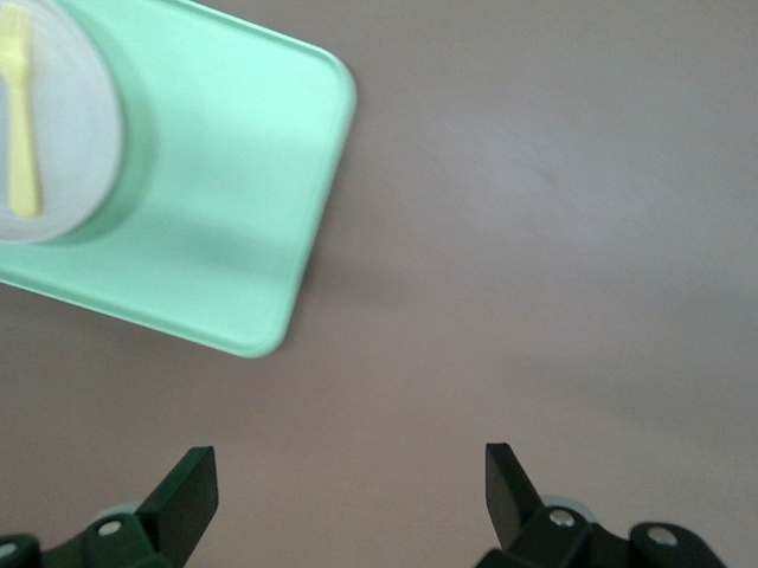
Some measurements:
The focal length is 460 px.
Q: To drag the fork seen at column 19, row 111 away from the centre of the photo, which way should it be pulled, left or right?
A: left
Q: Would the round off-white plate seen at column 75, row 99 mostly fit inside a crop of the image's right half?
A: no
